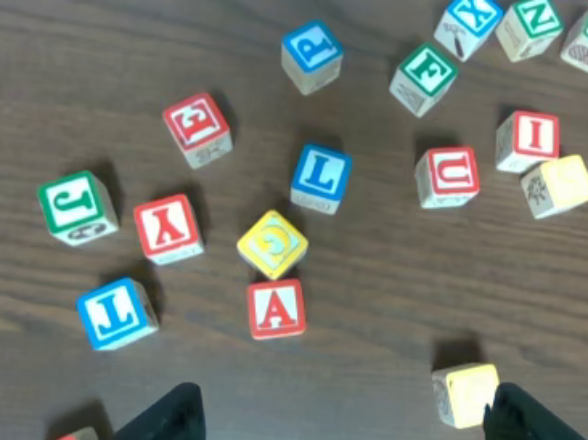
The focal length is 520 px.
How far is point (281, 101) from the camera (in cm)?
35.0
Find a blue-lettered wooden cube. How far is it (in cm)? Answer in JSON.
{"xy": [323, 169], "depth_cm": 31.1}
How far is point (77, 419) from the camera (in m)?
0.292
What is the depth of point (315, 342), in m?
0.317
